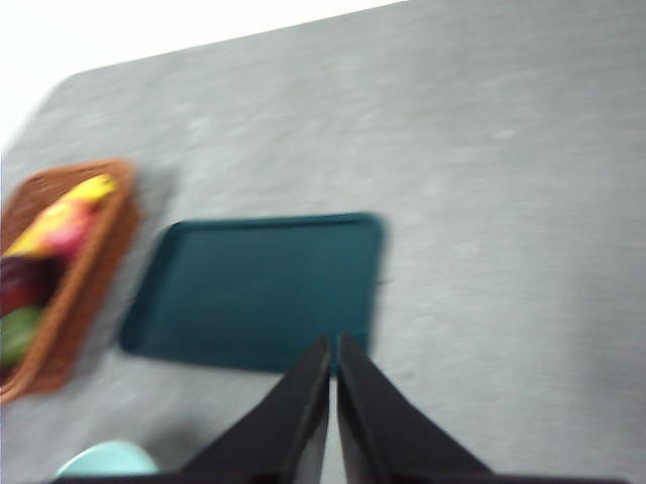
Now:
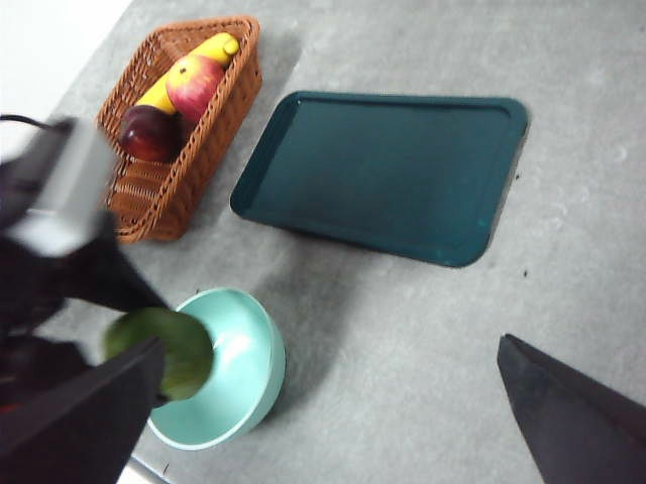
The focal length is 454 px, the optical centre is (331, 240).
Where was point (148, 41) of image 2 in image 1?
[18, 192]
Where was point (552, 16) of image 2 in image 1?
[392, 140]
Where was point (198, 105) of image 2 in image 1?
[71, 249]
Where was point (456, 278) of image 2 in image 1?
hidden
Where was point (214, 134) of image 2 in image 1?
[91, 276]
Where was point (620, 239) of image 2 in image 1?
[477, 327]
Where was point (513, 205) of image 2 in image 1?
[385, 308]
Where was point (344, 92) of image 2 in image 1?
[223, 218]
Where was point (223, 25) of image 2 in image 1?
[97, 169]
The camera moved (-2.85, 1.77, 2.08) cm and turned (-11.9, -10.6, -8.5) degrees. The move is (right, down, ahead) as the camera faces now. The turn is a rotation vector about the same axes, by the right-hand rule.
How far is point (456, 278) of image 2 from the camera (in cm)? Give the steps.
Match in image 1: hidden, so can't triangulate
Depth by eye: about 35.3 cm
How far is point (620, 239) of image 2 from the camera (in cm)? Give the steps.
Match in image 1: (477, 327)
Lens distortion: small
With the camera's turn undone = (477, 327) rotated by (11.9, 10.6, 8.5) degrees = (563, 263)
Shift in x = 563 - 620 = -57 px
Pixels from centre = 563 - 331 = 232 px
Depth = (focal length * move right - pixels from centre * move ahead) / shift = (454 * (-2.85) - 232 * 2.08) / (-57) = (-1293.9 - 482.56) / (-57) = -1776.46 / (-57) = 31.2 cm
